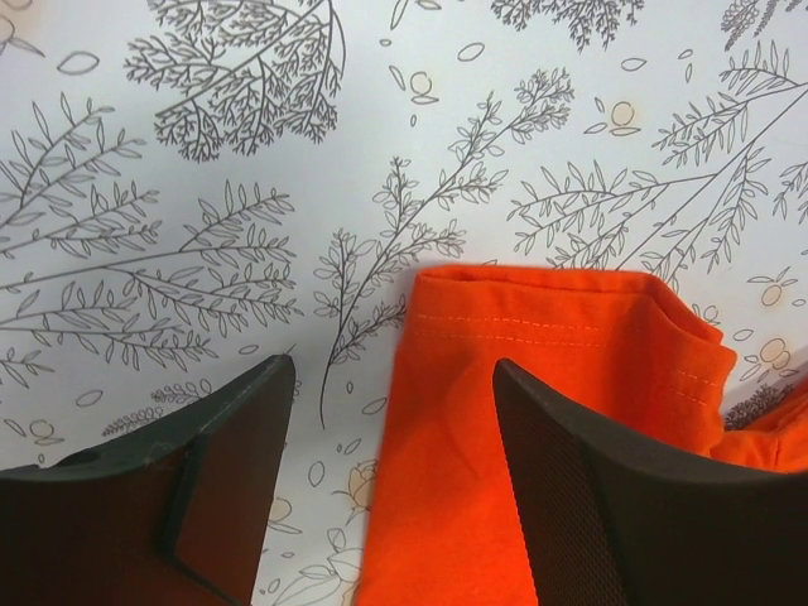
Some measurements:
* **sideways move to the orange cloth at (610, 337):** 8 cm right
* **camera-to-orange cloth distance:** 17 cm
